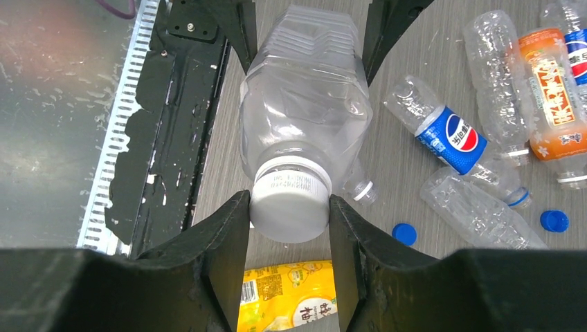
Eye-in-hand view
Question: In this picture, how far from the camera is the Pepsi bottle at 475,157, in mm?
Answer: Looks like 379 mm.

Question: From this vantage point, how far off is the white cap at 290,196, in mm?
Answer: 135 mm, roughly.

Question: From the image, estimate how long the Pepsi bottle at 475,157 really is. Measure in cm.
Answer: I'd put the Pepsi bottle at 475,157 at 22.6 cm.

